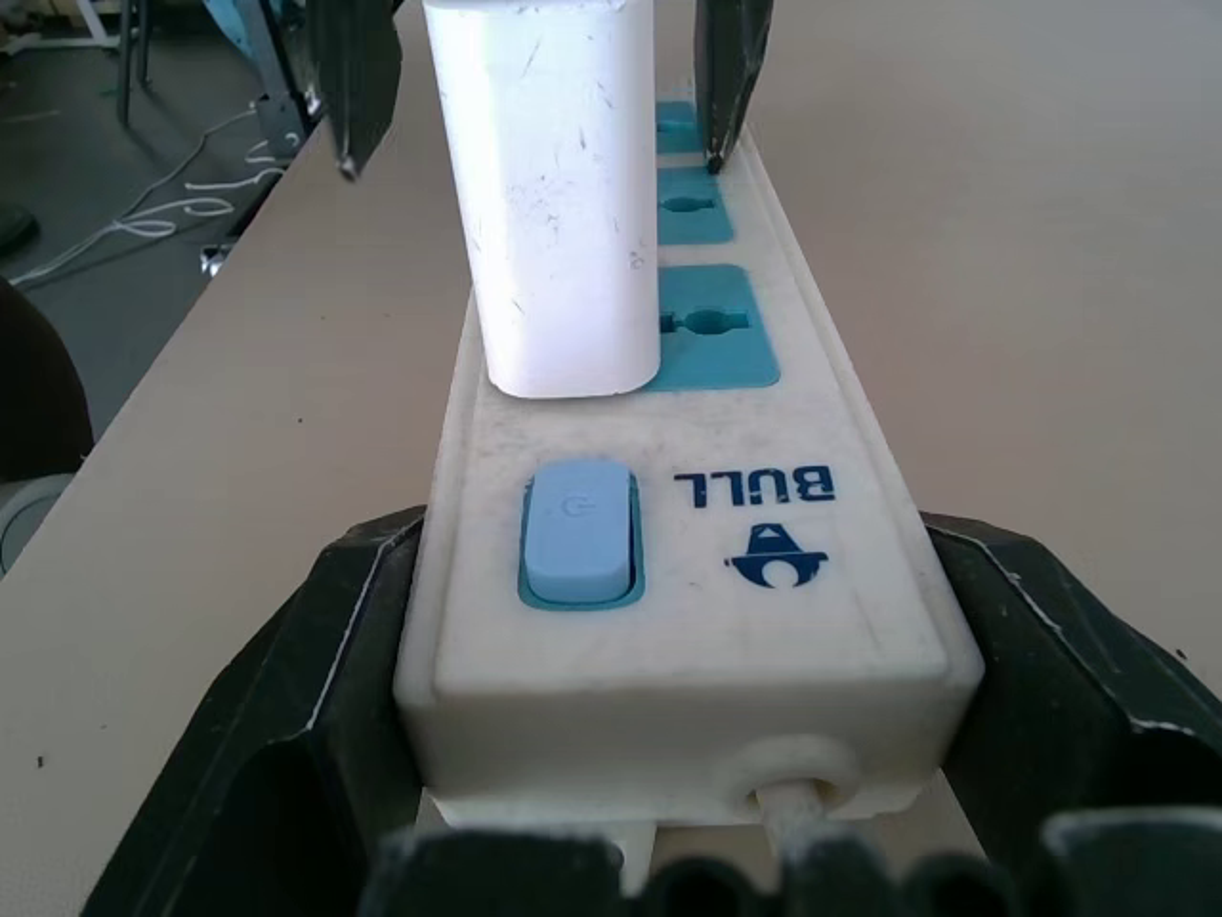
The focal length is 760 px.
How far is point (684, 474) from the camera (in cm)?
8.5
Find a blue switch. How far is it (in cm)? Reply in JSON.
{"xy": [577, 526], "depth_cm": 7.6}
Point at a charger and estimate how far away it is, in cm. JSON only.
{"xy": [554, 190], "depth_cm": 8.0}
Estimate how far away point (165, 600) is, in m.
0.14
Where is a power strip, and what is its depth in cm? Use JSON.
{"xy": [766, 612], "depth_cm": 7.2}
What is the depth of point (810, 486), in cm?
8.3
